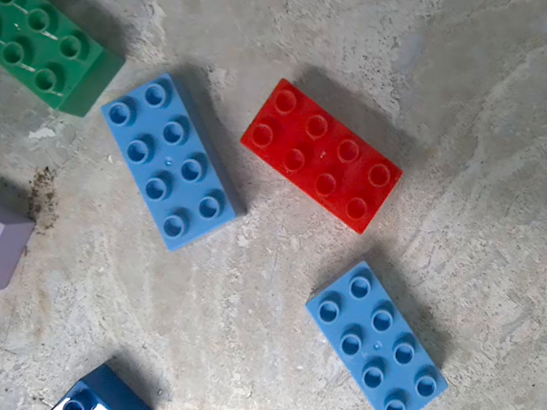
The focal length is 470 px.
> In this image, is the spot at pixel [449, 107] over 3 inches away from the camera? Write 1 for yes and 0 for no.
1
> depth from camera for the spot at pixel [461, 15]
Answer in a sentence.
From where the picture was taken, the spot at pixel [461, 15] is about 8 inches away.
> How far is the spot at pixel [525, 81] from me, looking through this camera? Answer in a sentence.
From where the picture was taken, the spot at pixel [525, 81] is about 8 inches away.
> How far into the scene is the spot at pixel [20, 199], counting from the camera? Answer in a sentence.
The camera depth at the spot at pixel [20, 199] is 9 inches.
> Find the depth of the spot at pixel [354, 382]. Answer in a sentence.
From the viewpoint of this photo, the spot at pixel [354, 382] is 8 inches away.
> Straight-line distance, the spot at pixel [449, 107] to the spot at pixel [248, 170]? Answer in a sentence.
Taking depth into account, the spot at pixel [449, 107] and the spot at pixel [248, 170] are 4 inches apart.
